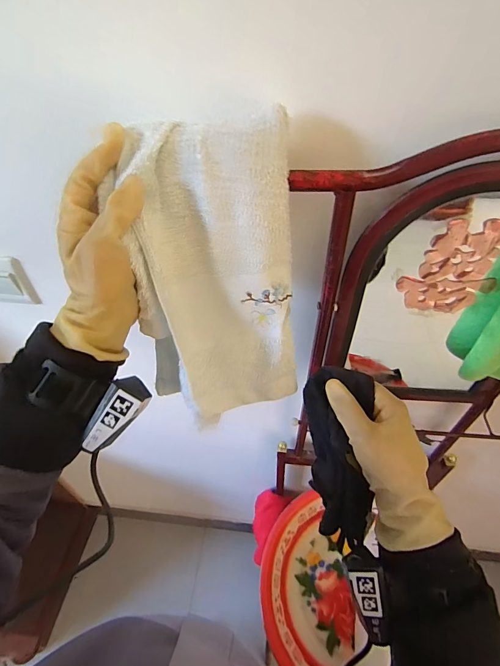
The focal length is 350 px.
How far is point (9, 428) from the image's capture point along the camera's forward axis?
0.27 m

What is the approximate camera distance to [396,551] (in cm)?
29.8

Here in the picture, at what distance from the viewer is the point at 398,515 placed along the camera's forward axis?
0.981 ft

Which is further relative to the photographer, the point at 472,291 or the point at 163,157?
the point at 472,291

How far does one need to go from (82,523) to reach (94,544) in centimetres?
14.7

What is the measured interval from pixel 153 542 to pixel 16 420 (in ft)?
4.51

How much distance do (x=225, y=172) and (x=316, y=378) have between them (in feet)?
0.71

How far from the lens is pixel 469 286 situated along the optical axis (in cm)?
38.7

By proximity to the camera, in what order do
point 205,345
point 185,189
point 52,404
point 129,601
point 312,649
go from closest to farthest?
point 52,404 → point 185,189 → point 205,345 → point 312,649 → point 129,601

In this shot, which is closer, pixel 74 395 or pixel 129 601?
pixel 74 395

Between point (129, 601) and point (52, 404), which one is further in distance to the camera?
point (129, 601)

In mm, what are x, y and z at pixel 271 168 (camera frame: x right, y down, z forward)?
(17, -137, 288)

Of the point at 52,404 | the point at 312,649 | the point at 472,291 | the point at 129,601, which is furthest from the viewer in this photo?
the point at 129,601

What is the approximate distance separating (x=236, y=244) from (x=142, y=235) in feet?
0.27

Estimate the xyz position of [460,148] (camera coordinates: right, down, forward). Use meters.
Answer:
(0.171, -0.150, 0.282)

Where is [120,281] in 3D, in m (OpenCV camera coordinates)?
(-0.105, -0.042, 0.282)

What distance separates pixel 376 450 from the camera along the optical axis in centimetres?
30.4

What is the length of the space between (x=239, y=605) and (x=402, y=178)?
1.56 m

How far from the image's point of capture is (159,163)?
0.29 m

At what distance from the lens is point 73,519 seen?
126.3 cm

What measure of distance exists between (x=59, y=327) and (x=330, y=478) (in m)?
0.29

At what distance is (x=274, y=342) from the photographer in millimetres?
342

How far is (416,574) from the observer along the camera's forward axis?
0.955 ft
